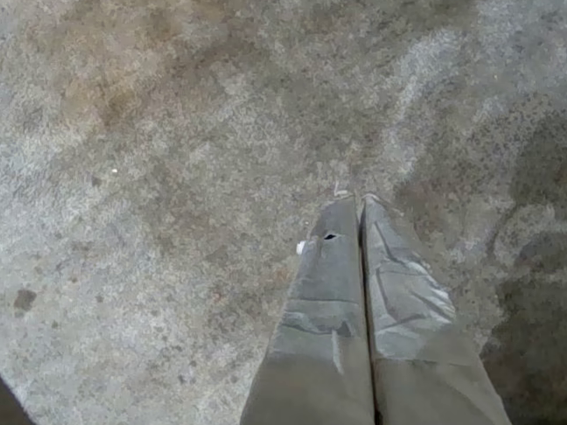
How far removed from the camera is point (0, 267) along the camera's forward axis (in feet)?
1.831

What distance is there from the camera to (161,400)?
21.99 inches

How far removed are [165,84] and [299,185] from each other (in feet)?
0.505

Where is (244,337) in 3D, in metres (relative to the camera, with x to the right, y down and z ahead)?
(-0.037, 0.121, 0.546)

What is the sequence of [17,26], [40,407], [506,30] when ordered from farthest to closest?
[40,407]
[17,26]
[506,30]

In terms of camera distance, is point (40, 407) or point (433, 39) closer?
point (433, 39)

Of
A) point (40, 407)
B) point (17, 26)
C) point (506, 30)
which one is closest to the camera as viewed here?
point (506, 30)

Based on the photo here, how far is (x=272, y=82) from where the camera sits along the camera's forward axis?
1.709ft

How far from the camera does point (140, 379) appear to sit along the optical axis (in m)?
0.558

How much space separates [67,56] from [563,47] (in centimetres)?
44.9

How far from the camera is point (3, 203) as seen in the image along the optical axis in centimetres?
55.1

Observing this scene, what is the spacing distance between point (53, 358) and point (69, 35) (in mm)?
311

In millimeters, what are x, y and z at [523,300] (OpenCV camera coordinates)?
(228, 83, 523)

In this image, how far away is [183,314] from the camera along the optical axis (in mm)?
548

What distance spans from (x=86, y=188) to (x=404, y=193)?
0.300 m

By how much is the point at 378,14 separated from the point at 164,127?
0.719ft

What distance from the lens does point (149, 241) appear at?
0.543m

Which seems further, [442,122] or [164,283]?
[164,283]

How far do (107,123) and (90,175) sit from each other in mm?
51

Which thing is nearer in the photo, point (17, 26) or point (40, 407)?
point (17, 26)

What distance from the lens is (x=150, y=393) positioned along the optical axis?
559 millimetres

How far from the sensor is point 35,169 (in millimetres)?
545

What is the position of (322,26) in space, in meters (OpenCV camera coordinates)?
(0.036, -0.166, 0.513)
